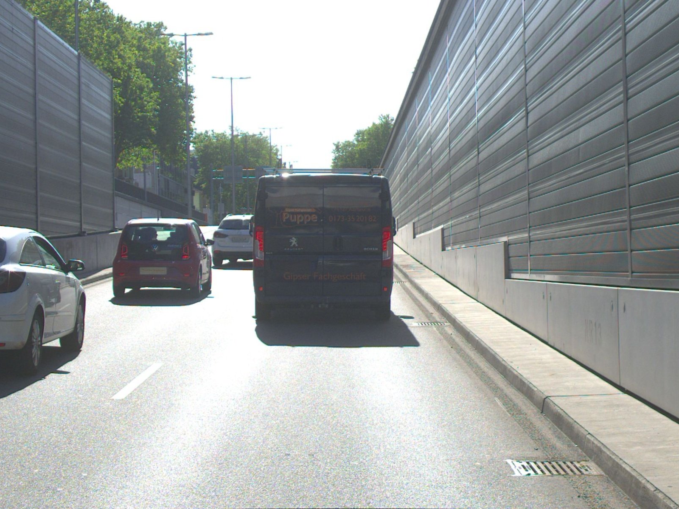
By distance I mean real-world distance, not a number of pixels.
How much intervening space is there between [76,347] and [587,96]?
6221 mm

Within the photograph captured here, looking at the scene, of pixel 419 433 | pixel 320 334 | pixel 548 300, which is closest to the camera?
pixel 419 433

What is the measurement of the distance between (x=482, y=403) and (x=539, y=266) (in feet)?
18.9

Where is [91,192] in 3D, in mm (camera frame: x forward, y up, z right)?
(34008, 1431, -5819)

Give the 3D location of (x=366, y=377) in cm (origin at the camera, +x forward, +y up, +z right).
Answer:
(1395, -118, 26)

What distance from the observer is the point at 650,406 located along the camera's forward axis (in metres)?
10.7

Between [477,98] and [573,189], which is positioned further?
[477,98]

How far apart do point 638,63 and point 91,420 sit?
5.02 m

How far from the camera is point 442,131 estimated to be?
36.3 m

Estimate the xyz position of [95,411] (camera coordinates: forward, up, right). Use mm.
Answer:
(11466, -1233, -1924)

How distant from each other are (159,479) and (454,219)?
2424 cm

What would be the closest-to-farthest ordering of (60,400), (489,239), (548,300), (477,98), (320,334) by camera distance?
(60,400), (548,300), (320,334), (489,239), (477,98)

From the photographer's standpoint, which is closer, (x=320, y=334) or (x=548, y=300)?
(x=548, y=300)

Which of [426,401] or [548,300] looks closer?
[426,401]

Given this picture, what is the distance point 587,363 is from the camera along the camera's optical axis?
13.8 m

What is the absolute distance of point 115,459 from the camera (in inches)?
367

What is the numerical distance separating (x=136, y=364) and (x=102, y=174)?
69.3ft

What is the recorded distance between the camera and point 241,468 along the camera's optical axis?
9.02 metres

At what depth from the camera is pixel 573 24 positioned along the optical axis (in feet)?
48.2

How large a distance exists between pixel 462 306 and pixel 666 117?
11.9m

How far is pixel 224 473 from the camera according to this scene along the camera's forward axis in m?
8.78

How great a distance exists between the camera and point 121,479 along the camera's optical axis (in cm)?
857

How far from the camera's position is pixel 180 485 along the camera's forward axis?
27.6ft
